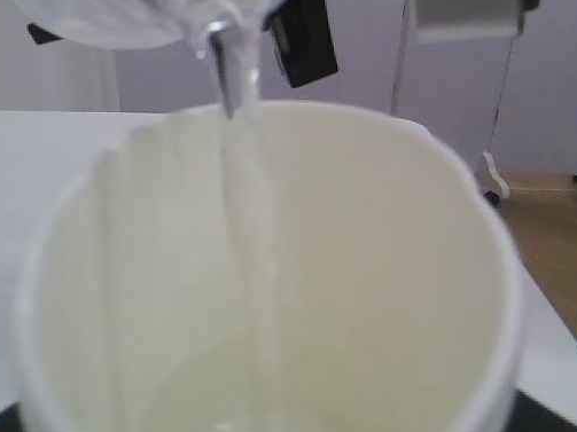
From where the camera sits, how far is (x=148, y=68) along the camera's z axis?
1464mm

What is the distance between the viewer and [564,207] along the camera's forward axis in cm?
184.2

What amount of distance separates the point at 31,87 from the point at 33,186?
0.691 m

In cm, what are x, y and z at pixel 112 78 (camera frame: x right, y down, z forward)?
(-42.0, -33.0, 132.7)

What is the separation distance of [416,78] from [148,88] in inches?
30.76

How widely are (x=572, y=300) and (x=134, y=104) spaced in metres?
1.225

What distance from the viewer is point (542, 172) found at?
1.925m

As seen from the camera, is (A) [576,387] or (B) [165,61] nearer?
(A) [576,387]

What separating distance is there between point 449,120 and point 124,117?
1.458 metres

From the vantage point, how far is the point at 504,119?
180.1 centimetres

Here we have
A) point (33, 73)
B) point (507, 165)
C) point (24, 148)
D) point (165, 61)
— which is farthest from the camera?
point (507, 165)

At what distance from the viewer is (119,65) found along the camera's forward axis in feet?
4.738

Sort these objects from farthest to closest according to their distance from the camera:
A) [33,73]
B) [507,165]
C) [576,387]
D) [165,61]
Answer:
[507,165]
[165,61]
[33,73]
[576,387]

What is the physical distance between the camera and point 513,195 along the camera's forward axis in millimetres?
1897

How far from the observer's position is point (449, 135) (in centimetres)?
179.9

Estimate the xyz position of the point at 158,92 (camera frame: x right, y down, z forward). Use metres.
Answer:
(-0.350, -0.335, 1.501)

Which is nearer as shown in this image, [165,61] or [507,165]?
[165,61]

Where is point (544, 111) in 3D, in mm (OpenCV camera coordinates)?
(798, -328, 1808)

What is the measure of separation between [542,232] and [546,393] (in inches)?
63.28

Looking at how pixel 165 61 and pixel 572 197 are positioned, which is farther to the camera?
pixel 572 197

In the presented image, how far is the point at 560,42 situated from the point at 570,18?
0.070 meters

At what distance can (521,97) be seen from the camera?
177.0cm

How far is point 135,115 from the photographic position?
0.481 m
